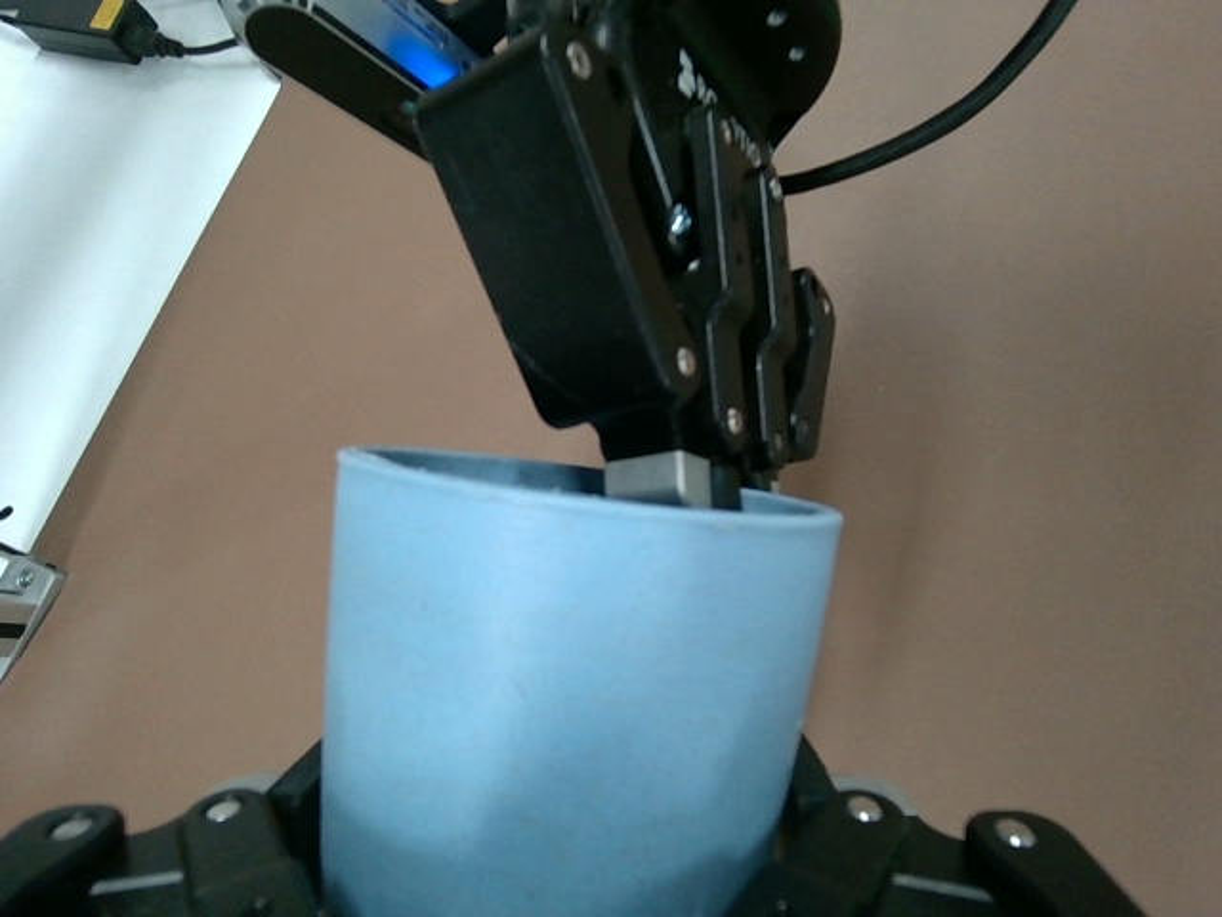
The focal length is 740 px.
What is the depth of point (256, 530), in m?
0.479
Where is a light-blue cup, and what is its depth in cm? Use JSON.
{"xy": [569, 669], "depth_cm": 9.2}
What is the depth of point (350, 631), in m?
0.103
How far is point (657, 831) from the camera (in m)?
0.099
